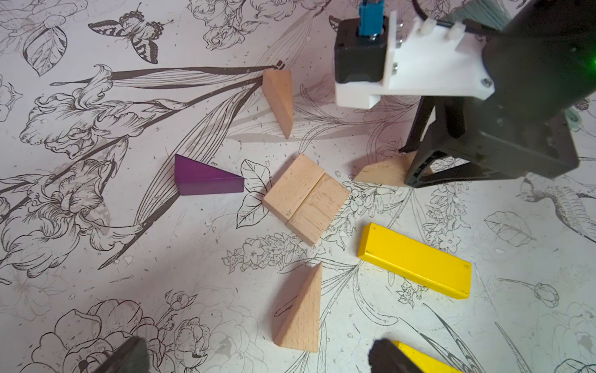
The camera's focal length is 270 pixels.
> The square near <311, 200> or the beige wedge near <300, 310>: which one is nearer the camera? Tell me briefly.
Looks like the beige wedge.
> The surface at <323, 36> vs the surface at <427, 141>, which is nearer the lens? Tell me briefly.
That would be the surface at <427, 141>.
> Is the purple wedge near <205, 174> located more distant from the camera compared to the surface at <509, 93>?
Yes
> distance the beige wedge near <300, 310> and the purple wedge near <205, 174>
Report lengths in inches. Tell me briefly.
My estimate is 4.9 in.
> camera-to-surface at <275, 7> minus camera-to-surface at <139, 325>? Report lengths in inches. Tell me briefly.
Looks like 6.7 in.
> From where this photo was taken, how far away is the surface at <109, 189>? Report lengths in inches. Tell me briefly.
It's roughly 9.0 in from the lens.
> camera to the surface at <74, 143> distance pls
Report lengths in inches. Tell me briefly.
Approximately 9.4 in.
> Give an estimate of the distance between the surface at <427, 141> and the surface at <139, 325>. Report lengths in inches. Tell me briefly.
roughly 10.1 in
